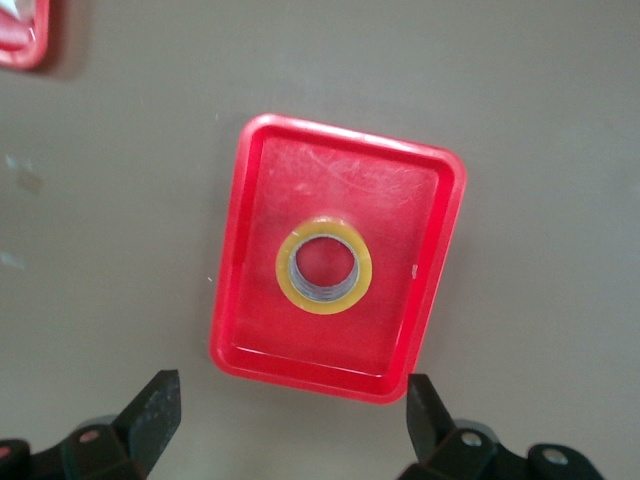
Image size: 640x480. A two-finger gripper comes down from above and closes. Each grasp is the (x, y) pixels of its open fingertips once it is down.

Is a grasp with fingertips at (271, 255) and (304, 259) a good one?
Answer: Yes

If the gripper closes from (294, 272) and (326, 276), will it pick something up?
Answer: No

